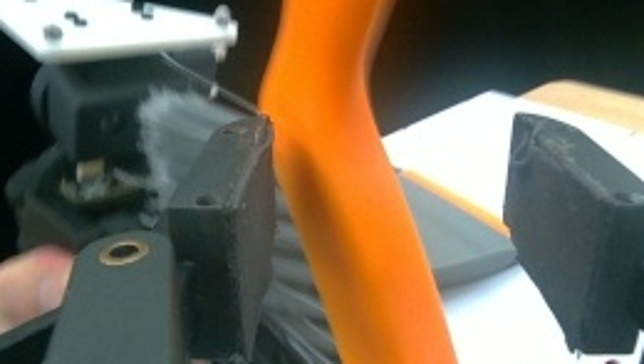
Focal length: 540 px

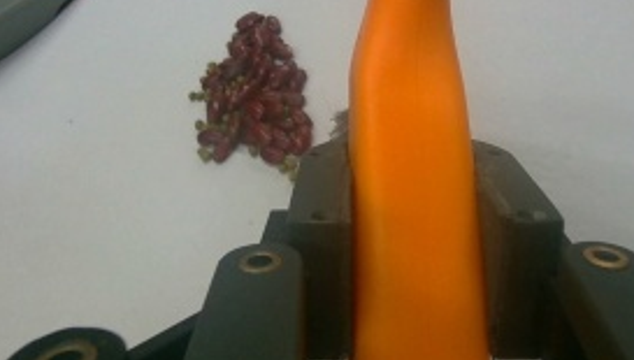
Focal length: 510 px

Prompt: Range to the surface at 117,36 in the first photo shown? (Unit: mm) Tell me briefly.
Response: About 180 mm.

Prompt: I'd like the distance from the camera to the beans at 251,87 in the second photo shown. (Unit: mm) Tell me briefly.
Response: Approximately 263 mm.

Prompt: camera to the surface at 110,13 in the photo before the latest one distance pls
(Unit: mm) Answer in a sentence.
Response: I'd estimate 190 mm.

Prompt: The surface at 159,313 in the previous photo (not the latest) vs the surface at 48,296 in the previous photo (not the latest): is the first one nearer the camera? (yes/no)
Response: Yes

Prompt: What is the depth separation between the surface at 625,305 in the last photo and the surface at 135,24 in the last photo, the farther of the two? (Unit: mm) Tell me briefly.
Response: Roughly 290 mm.

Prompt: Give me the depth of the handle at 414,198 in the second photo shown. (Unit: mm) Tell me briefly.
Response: Roughly 80 mm from the viewpoint.

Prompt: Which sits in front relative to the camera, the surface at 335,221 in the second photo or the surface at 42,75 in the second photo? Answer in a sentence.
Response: The surface at 335,221 in the second photo is nearer the lens.

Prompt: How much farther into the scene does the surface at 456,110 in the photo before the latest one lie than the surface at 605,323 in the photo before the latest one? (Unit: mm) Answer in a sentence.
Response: I'd say 530 mm.

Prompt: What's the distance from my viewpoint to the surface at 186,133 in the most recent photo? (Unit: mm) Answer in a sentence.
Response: It's about 269 mm away.

